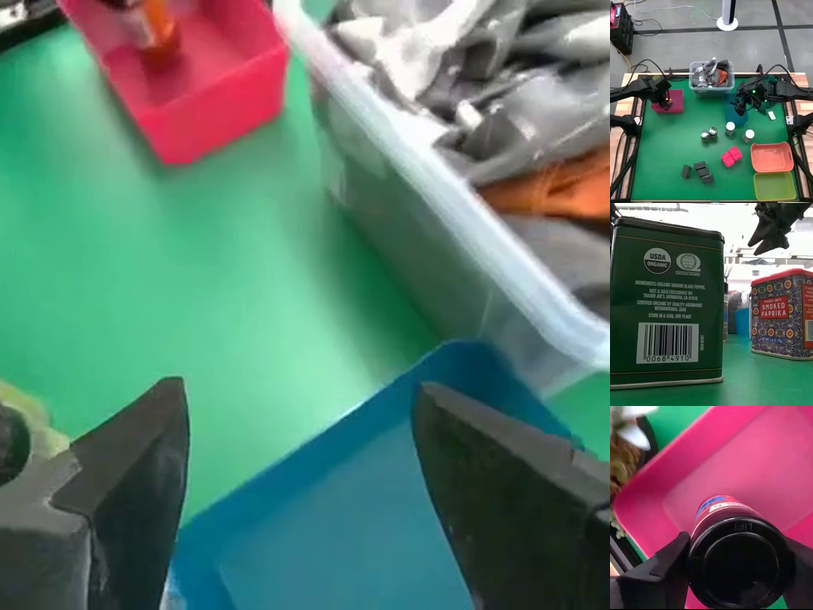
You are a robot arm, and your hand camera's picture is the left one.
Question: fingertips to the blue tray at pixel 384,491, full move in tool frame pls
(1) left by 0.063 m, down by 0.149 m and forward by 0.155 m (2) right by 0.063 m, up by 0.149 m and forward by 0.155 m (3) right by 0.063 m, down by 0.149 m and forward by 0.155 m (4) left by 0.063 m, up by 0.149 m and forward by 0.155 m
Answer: (3) right by 0.063 m, down by 0.149 m and forward by 0.155 m

